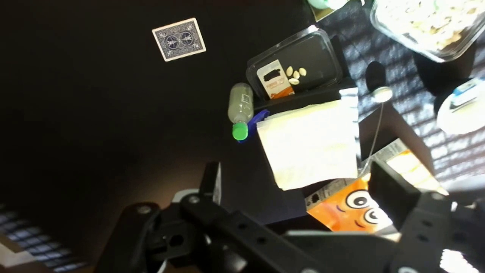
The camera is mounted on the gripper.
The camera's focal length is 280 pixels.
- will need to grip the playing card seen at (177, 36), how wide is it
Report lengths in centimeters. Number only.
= 8.7
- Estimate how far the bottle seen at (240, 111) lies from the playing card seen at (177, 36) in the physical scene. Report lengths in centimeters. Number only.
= 19.9
